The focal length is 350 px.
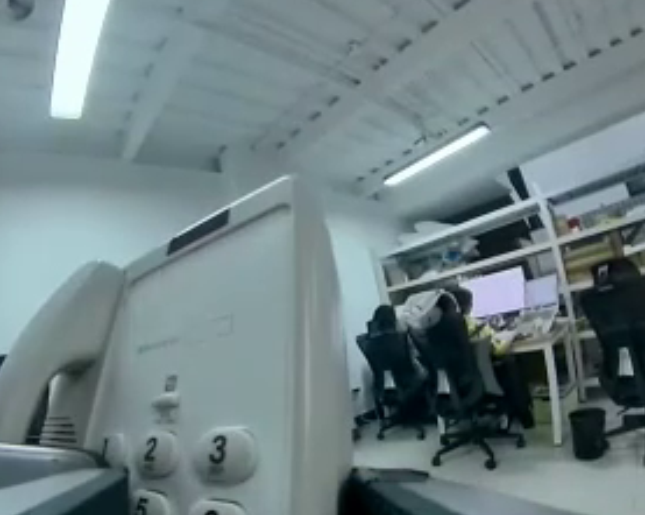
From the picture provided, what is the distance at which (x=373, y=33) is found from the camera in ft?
7.311

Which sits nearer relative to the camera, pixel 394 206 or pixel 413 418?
pixel 413 418

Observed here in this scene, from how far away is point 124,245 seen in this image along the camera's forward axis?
2.277 meters

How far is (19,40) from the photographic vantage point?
52.18 inches

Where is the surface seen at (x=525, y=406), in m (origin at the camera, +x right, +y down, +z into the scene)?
(1.355, 0.918, 2.101)

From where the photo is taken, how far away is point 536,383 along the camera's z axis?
2.744m

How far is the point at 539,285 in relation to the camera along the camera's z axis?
2661 millimetres

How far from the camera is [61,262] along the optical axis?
1.930 metres

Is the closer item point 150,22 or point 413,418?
point 150,22

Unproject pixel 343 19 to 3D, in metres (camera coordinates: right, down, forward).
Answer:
(0.188, -1.490, 2.056)

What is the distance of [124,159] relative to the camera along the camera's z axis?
2.471 meters

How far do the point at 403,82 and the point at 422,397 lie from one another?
2623mm

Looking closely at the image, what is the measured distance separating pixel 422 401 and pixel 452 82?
9.297 feet

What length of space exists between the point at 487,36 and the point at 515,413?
263.2 cm

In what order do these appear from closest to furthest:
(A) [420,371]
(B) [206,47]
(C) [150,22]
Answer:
(C) [150,22]
(B) [206,47]
(A) [420,371]

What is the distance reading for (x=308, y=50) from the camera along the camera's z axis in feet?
7.356

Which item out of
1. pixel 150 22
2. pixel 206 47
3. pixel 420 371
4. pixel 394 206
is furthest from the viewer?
pixel 394 206

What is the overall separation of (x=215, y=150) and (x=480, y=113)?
268.8 cm

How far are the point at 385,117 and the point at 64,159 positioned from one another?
2770 mm

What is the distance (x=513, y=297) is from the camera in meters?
2.848

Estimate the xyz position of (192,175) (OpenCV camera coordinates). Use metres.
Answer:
(-1.103, -0.731, 2.871)

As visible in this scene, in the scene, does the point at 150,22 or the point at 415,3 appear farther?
the point at 415,3

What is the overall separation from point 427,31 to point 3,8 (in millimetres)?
2454
